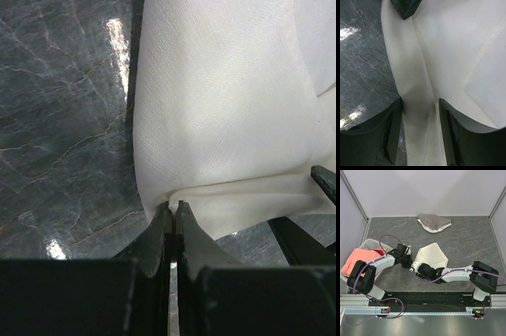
### How far forward must the end effector still travel before its fingertips come level with the napkin @ (x=232, y=106)?
I'd say 4.5 cm.

### teleop check: sideways distance from claw to the napkin @ (x=232, y=106)?
Just about 3.1 cm right.

